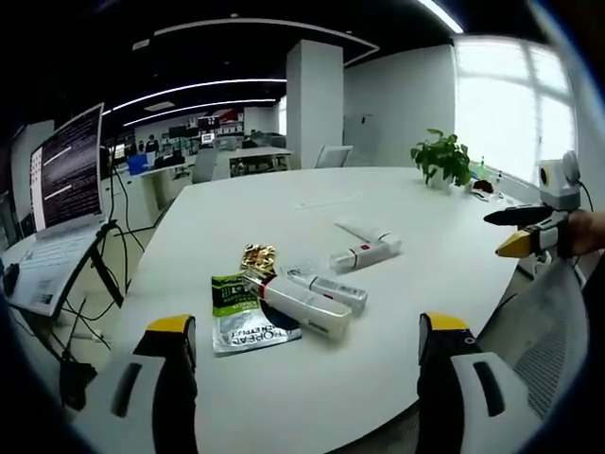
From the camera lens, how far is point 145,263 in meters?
0.351

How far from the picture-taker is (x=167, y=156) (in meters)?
2.017

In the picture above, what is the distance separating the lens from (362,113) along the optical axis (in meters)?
3.226

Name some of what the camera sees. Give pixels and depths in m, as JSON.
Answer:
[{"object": "green sachet", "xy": [236, 305], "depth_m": 0.275}, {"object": "tubes", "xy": [304, 300], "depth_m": 0.246}, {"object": "counter", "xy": [285, 188], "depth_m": 0.847}]

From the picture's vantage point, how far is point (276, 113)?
19.445ft

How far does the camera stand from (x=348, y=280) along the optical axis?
0.339 meters

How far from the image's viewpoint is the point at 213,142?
3198 millimetres

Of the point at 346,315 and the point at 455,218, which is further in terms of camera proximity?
the point at 455,218

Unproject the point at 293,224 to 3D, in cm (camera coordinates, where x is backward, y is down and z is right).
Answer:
(-53.6, -0.5, -3.6)

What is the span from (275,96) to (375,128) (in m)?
4.258

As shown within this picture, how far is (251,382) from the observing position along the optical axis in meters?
0.171

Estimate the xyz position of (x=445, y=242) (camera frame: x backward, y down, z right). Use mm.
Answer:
(-437, 43, 368)

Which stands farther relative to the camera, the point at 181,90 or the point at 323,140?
the point at 181,90

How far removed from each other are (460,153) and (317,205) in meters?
0.895

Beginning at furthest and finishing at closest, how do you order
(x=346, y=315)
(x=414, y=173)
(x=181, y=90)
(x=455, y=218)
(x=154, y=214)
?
(x=181, y=90) > (x=154, y=214) > (x=414, y=173) > (x=455, y=218) > (x=346, y=315)

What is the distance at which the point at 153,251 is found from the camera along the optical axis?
399mm

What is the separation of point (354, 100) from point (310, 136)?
1.491m

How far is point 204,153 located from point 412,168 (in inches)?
83.06
